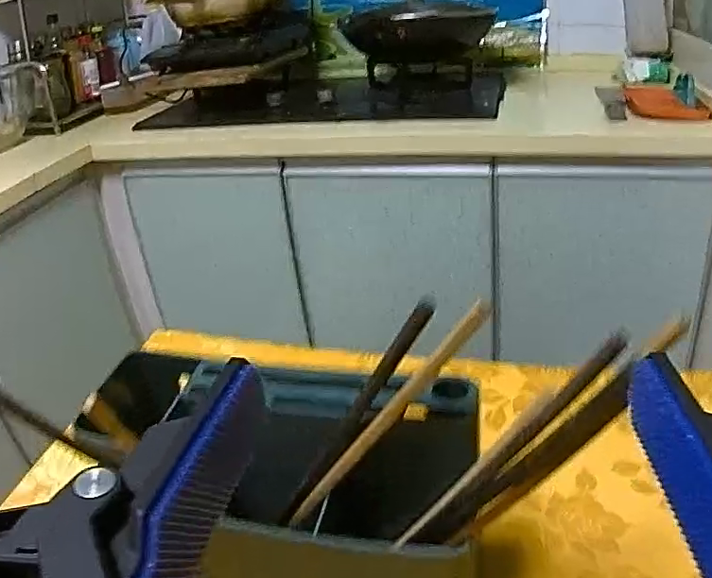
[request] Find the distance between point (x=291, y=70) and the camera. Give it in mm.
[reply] 1392 millimeters, roughly.
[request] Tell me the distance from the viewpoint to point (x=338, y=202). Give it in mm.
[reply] That's 993 millimeters.
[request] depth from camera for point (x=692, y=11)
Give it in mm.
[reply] I'd say 947 millimeters.
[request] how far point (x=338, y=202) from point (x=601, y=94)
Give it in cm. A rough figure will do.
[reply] Approximately 55 centimeters.
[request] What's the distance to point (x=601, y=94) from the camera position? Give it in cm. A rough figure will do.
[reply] 101 centimeters.
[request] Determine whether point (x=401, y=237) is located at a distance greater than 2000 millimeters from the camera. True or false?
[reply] false
